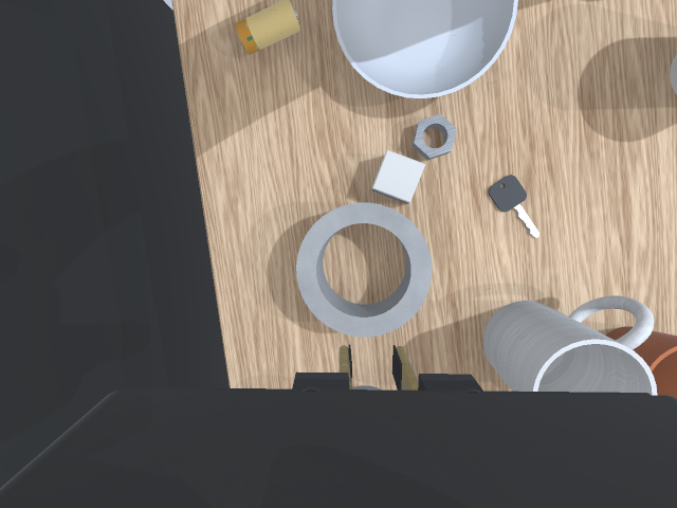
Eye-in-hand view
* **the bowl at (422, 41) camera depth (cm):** 34.8
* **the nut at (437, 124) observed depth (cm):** 34.4
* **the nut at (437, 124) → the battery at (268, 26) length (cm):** 16.2
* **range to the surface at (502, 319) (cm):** 34.8
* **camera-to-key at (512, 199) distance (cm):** 35.5
